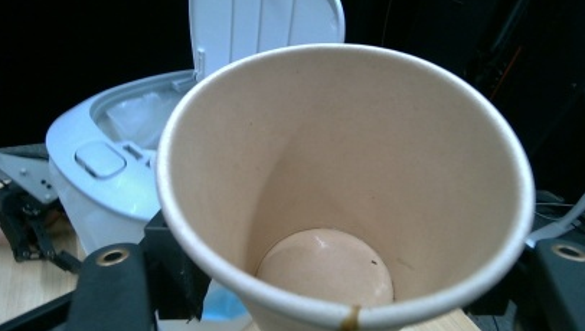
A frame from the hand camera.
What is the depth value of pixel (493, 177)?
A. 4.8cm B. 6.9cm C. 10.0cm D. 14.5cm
B. 6.9cm
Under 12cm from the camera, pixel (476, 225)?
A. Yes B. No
A. Yes
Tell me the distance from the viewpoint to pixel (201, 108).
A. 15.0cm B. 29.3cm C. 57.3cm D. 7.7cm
D. 7.7cm
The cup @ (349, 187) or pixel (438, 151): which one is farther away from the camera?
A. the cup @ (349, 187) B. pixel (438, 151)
A. the cup @ (349, 187)
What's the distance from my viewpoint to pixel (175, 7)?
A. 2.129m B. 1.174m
B. 1.174m
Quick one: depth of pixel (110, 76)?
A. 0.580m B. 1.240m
B. 1.240m
